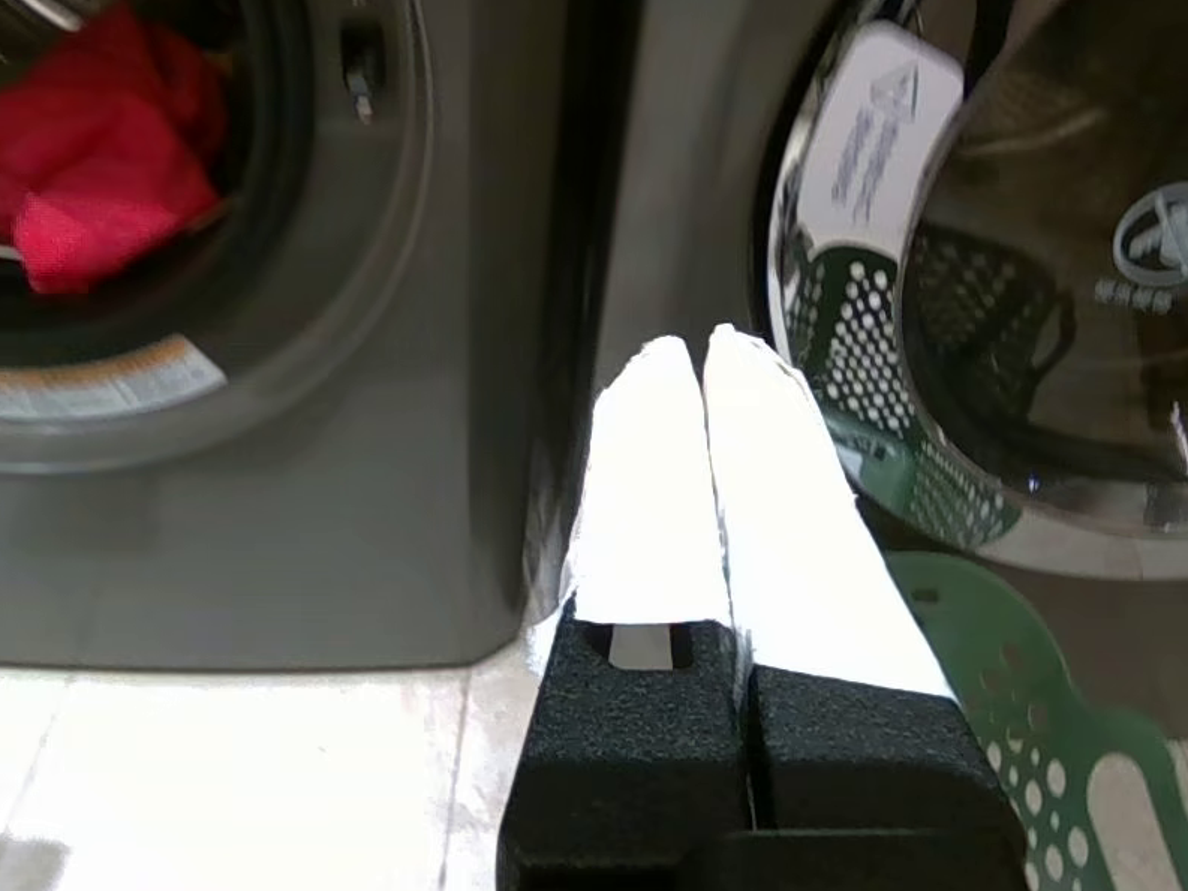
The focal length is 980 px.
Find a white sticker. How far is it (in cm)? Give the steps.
Pixel: (892, 99)
Edge pixels: (836, 242), (916, 37)
Apparent span = √((916 − 836)² + (242 − 37)²) = 220 px
Physical span ≈ 9.8 cm
Distance from the camera = focal length × physical span / apparent span = 980 × 9.8 / 220 = 43.7 cm
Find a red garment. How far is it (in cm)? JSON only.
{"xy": [72, 156], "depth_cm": 63.0}
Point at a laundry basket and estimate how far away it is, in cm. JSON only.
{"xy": [1044, 736], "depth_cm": 58.3}
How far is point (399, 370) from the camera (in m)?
0.57
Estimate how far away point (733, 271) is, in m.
0.49
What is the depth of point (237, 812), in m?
0.75
